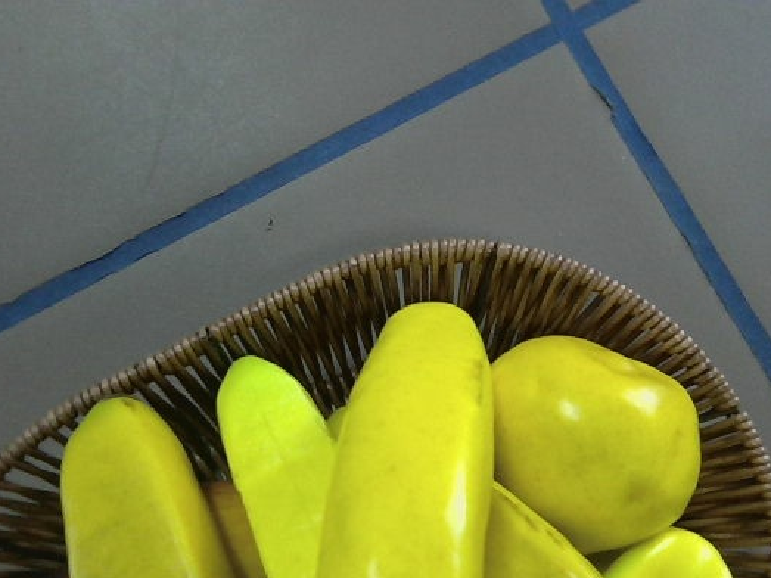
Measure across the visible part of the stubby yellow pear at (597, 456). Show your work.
Real size: about 6.8 cm
Opposite edges: (594, 344), (601, 551)
Apparent size = sqrt((601 - 594)^2 + (551 - 344)^2) = 207 px
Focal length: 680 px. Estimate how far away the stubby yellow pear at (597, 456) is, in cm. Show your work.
Distance = focal length * real size / apparent size = 680 * 6.8 / 207 = 22.3 cm
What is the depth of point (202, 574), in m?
0.178
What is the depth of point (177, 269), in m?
0.283
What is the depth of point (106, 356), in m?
0.278
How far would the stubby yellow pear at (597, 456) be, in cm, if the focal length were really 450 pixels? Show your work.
Distance = focal length * real size / apparent size = 450 * 6.8 / 207 = 14.8 cm
